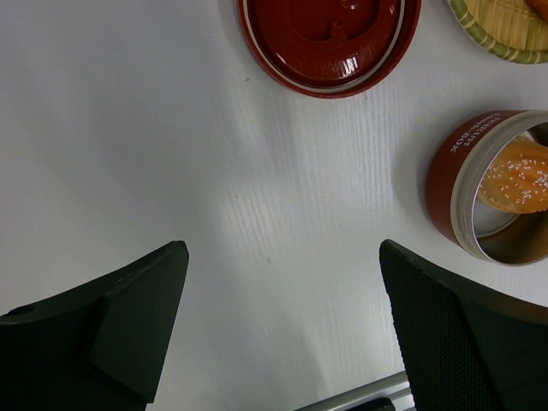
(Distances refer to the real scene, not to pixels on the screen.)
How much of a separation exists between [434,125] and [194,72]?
0.183 m

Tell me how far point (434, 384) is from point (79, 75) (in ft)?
0.775

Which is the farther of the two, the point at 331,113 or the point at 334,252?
the point at 334,252

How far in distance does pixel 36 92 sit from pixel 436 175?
27.9cm

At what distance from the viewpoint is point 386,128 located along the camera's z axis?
25.2 centimetres

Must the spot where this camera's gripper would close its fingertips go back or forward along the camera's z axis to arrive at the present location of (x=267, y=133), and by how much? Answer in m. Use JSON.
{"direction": "forward", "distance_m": 0.086}

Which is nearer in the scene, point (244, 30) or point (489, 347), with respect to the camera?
point (489, 347)

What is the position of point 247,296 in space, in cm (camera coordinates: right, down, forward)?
(-2.5, 7.4, 27.3)

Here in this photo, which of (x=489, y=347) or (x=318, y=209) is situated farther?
(x=318, y=209)

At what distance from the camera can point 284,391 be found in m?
0.313

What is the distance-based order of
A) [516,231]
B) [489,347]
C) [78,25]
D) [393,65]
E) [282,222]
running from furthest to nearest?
1. [516,231]
2. [282,222]
3. [393,65]
4. [78,25]
5. [489,347]

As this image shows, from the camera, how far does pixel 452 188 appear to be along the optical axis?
9.40 inches

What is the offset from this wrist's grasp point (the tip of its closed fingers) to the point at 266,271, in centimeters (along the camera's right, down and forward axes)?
(-1.0, 3.3, 12.0)

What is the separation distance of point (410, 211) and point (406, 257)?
0.174m

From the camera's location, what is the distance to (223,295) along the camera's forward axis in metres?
0.268

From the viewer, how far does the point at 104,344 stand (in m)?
0.083

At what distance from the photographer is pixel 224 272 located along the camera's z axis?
0.262m

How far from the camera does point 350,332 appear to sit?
0.307 meters

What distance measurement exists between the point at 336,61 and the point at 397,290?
160 millimetres

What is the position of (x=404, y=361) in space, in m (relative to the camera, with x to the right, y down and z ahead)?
(0.046, 0.056, 0.120)

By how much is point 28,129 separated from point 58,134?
0.055 feet

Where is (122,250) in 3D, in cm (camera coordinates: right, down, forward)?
(-11.3, 3.2, 24.0)

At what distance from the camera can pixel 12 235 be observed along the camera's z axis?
222 millimetres

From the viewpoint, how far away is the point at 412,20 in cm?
21.7

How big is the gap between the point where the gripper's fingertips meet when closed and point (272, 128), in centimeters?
11.3

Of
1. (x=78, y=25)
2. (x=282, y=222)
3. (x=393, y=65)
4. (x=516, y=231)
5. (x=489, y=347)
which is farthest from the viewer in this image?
(x=516, y=231)

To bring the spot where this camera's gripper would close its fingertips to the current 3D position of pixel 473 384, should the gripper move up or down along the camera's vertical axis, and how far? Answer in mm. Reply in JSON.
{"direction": "down", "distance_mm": 21}
